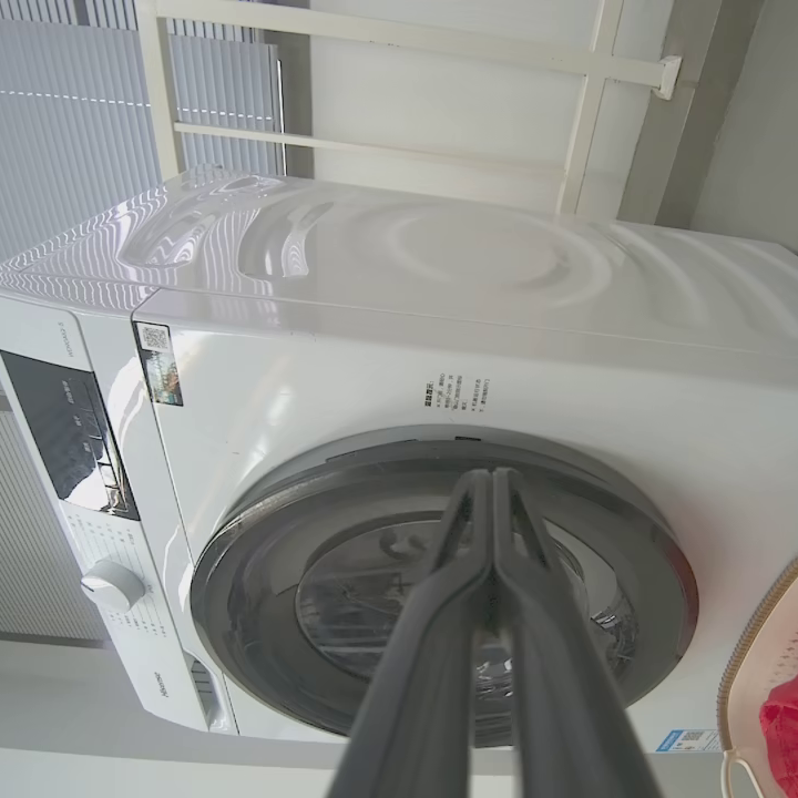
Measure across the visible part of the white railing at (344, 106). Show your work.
True size: about 88.2 cm
Endpoints: (150, 106), (599, 106)
Size in the image = 599 - 150 = 449 px
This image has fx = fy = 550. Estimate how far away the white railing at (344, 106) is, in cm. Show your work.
Depth = focal length * true size / size in the image = 550 * 88.2 / 449 = 108.0 cm
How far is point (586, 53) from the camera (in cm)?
104.6
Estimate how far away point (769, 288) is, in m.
0.564
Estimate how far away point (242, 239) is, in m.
0.513
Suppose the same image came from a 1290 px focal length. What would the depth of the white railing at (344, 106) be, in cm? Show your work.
Depth = focal length * true size / size in the image = 1290 * 88.2 / 449 = 253.4 cm
